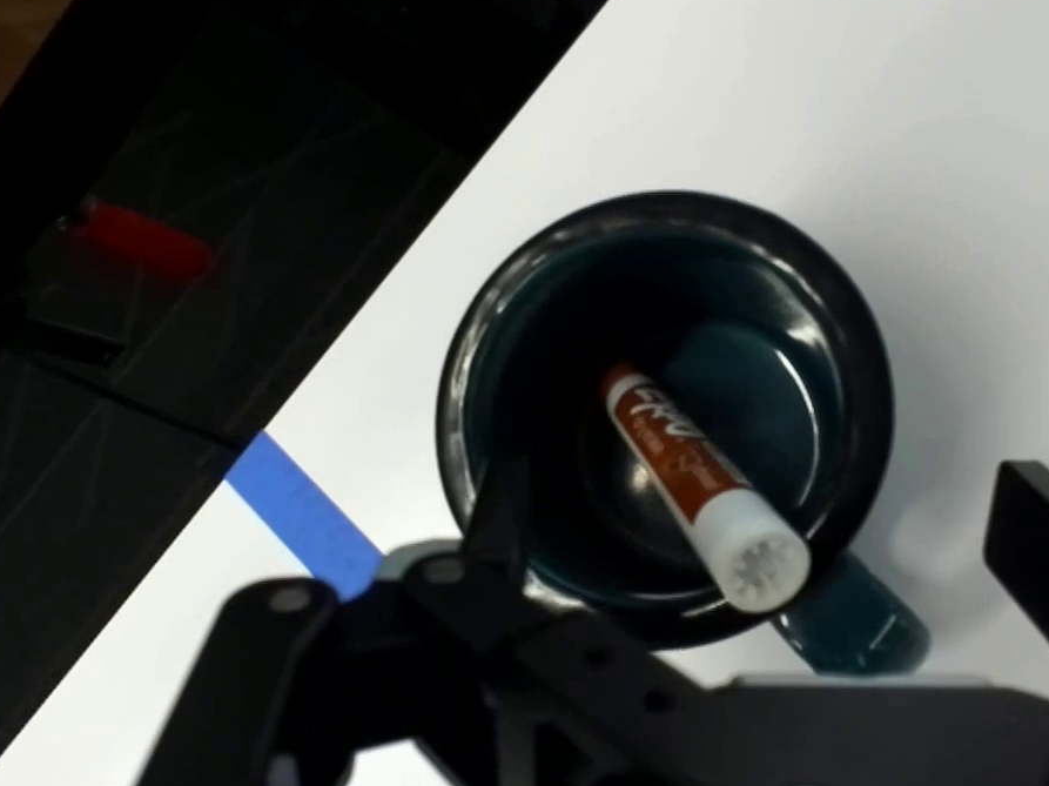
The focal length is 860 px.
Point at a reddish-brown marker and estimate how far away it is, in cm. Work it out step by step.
Position in the image: (676, 451)
Edge pixels: (671, 513), (728, 459)
Span in the image = sqrt((728 - 671)^2 + (513 - 459)^2) = 79 px
Physical span ≈ 1.8 cm
Distance from the camera = focal length * physical span / span in the image = 860 * 1.8 / 79 = 19.6 cm
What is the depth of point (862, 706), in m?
0.093
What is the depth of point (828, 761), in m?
0.079
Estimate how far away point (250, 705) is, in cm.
8.9
